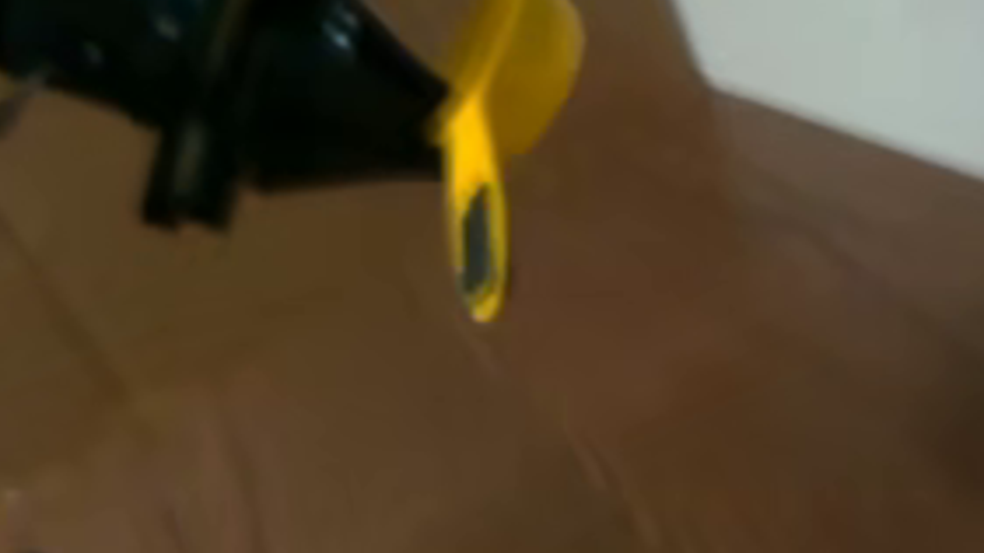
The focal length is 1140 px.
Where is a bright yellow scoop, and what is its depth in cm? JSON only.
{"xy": [520, 54], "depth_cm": 35.8}
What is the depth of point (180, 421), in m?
0.924
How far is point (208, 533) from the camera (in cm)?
77.6
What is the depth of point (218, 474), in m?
0.832
